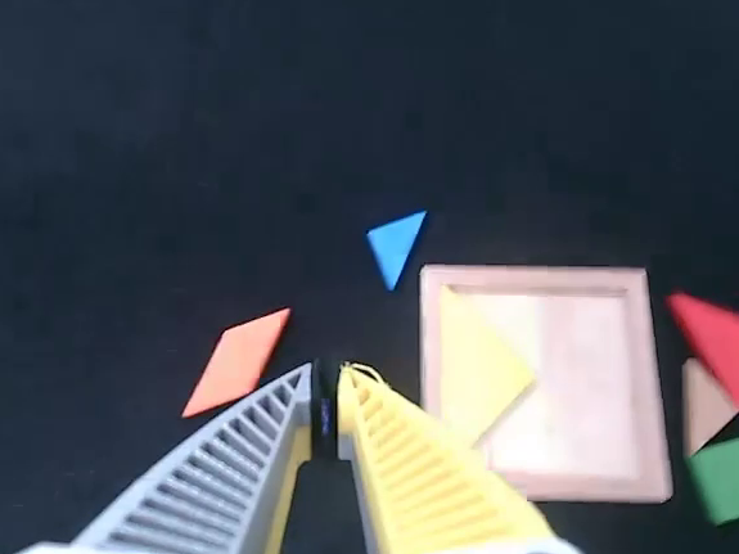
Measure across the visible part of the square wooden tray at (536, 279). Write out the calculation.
Physical span ≈ 12.0 cm
Edges: (546, 268), (546, 499)
Span in the image = 499 - 268 = 231 px
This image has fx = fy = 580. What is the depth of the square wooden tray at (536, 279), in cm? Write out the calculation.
Depth = focal length · physical span / span in the image = 580 · 12.0 / 231 = 30.1 cm
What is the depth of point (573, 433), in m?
0.305
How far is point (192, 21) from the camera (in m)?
0.356
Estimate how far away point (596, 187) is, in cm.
33.3
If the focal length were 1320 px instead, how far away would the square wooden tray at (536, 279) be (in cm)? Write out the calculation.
Depth = focal length · physical span / span in the image = 1320 · 12.0 / 231 = 68.6 cm
